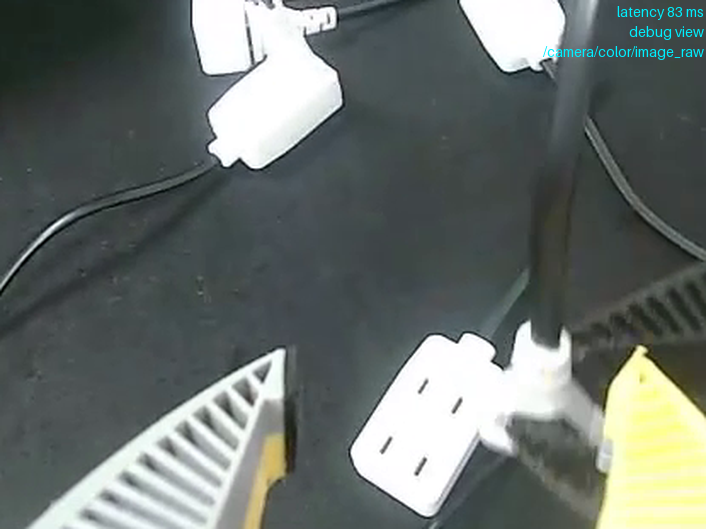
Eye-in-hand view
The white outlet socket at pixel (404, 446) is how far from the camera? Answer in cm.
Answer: 23.4 cm
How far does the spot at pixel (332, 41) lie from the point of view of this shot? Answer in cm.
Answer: 31.6 cm
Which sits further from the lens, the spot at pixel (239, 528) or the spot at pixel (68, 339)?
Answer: The spot at pixel (68, 339)
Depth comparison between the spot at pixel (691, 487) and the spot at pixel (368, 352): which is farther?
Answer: The spot at pixel (368, 352)
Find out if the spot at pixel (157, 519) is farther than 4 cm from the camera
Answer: Yes
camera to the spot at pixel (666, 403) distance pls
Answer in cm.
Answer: 11.4 cm
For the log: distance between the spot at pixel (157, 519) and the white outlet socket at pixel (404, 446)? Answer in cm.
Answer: 15.1 cm
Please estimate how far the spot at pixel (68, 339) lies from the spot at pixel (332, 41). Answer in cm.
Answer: 15.6 cm
